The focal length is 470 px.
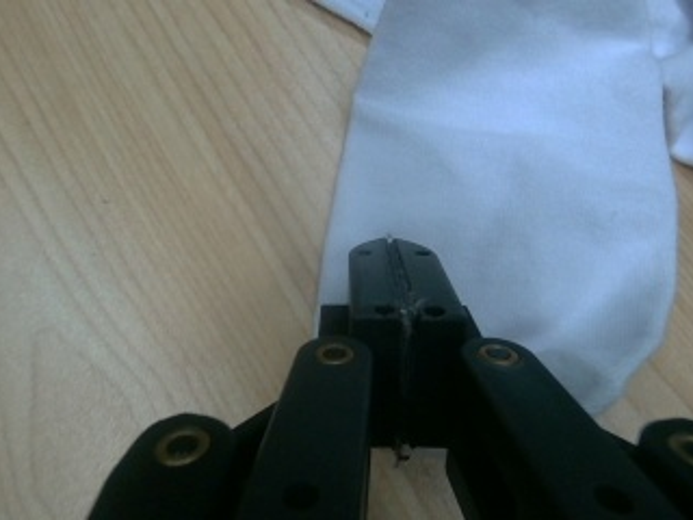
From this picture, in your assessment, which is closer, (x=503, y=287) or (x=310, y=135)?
(x=503, y=287)

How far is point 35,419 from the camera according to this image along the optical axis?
0.099 metres

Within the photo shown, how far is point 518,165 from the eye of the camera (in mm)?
110

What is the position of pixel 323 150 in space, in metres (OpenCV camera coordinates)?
(-0.006, -0.029, 0.126)

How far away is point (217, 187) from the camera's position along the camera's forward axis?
12.0 centimetres

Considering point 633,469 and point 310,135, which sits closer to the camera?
point 633,469

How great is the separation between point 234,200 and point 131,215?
25 millimetres

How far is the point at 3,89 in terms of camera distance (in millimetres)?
121

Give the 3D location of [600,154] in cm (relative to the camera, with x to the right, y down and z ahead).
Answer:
(6.1, -2.5, 11.4)

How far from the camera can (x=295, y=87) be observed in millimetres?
132

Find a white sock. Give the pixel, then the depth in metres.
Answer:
(512, 196), 0.107 metres

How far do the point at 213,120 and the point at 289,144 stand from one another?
0.84 inches

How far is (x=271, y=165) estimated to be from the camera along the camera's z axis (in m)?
0.123

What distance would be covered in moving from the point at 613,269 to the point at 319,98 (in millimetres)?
86

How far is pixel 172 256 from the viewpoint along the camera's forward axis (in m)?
0.113

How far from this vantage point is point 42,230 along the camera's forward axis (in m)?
0.111

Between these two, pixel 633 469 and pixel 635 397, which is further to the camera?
pixel 635 397
